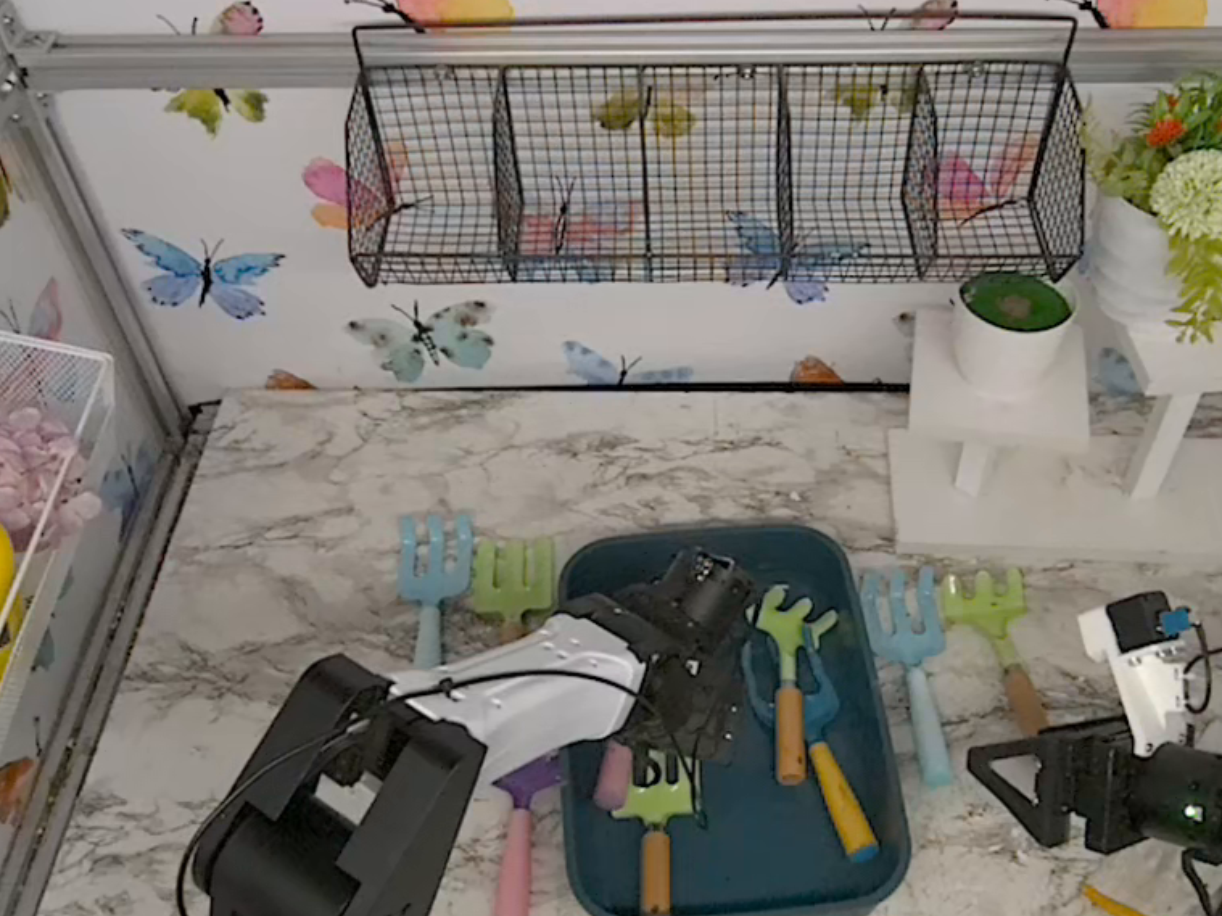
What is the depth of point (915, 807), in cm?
96.1
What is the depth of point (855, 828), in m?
0.93
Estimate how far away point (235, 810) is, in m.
0.54
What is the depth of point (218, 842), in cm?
53.7
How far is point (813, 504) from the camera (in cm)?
116.6
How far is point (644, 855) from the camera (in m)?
0.92
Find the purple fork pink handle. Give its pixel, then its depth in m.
(514, 874), 0.913 m
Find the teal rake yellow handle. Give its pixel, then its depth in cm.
(857, 826), 92.7 cm
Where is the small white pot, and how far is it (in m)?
(1010, 329), 0.965 m
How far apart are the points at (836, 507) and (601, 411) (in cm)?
27.0
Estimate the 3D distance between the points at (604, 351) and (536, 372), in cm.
7.5
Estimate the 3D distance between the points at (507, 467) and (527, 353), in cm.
13.2
